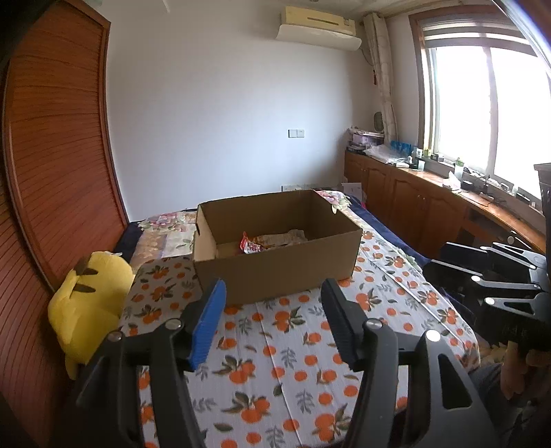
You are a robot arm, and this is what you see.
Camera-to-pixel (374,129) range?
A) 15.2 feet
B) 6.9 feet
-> B
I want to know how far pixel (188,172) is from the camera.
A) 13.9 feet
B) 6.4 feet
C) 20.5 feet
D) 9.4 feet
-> B
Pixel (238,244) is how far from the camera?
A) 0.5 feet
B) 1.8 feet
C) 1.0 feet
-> B
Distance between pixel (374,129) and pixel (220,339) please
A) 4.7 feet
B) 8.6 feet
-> B
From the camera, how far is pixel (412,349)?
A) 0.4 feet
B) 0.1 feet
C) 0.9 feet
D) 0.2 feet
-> D
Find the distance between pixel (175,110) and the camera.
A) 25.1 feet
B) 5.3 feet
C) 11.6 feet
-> B
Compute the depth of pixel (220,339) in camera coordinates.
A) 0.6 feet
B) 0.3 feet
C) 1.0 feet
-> C
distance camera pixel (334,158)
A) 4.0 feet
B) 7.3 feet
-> B
